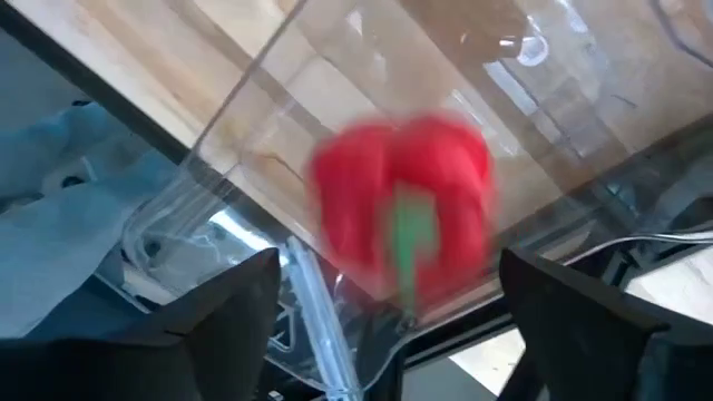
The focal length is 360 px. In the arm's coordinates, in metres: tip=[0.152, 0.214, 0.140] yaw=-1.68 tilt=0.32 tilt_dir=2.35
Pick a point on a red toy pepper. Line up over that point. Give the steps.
Red toy pepper: at (414, 165)
Spot straight below the gripper: (429, 99)
Gap right in the picture ≈ 0.001 m
Gap up in the picture ≈ 0.012 m (measured parallel to the ground, though from here the point appears below the landing spot)
Picture right, in the arm's axes = (cos(yaw), sin(yaw)) = (cos(-1.68), sin(-1.68)) = (-0.109, -0.994)
Picture up, in the arm's axes = (-sin(yaw), cos(yaw)) = (0.994, -0.109)
Move = gap right × picture right + gap up × picture up = 0.001 × (-0.109, -0.994) + 0.012 × (0.994, -0.109) = (0.012, -0.002) m
Target = tip + move = (0.152, 0.214) + (0.012, -0.002) = (0.164, 0.212) m
Distance to move = √(0.012² + (-0.002)²) = 0.012 m
Lined up already (within 0.02 m)? 0.012 < 0.02, so yes
